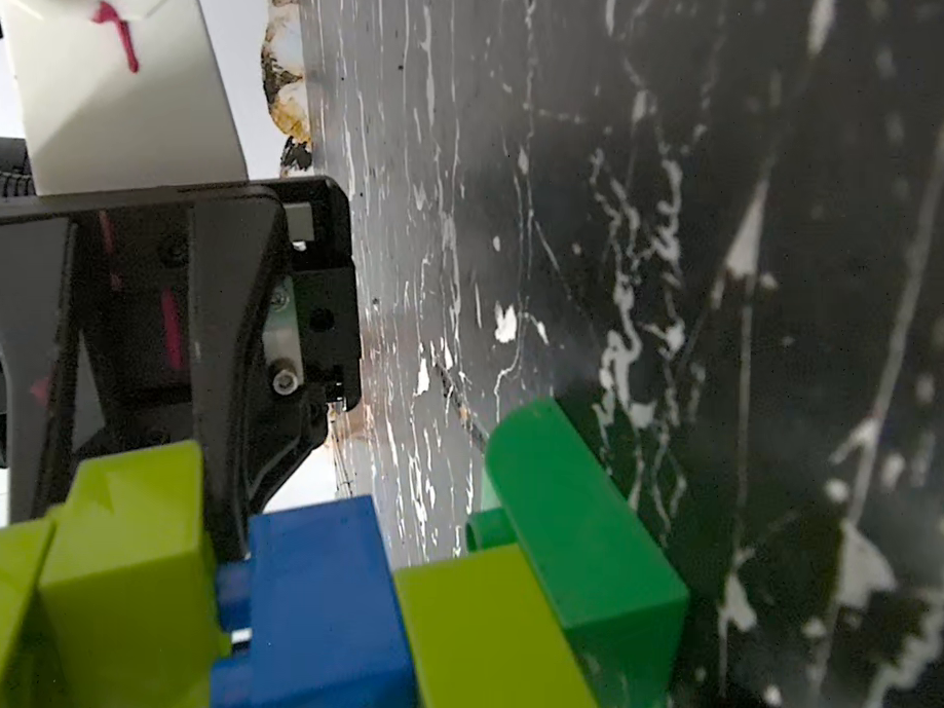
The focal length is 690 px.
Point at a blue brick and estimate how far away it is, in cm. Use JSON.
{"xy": [313, 697], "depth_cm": 8.2}
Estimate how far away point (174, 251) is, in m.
0.15
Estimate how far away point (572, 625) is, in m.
0.09
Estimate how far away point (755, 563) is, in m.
0.07
